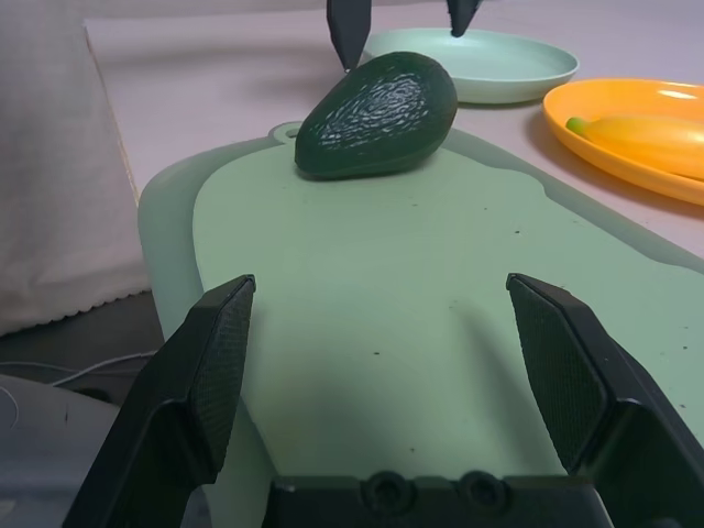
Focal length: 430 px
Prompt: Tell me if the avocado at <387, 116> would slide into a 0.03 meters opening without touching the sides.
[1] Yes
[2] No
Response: [2] No

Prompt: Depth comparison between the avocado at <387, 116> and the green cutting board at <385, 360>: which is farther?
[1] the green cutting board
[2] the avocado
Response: [2] the avocado

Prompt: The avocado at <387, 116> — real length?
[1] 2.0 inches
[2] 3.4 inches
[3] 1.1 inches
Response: [2] 3.4 inches

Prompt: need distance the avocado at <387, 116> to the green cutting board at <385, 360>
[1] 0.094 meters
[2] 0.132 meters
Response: [2] 0.132 meters

